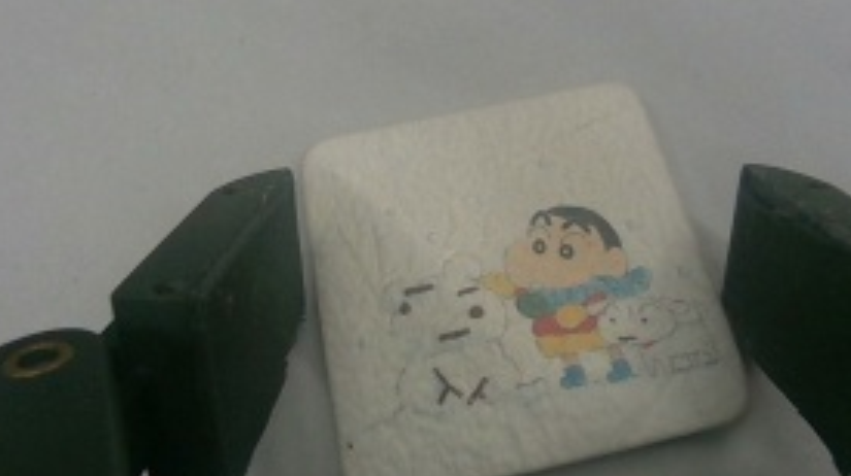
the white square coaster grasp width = 0.06 m
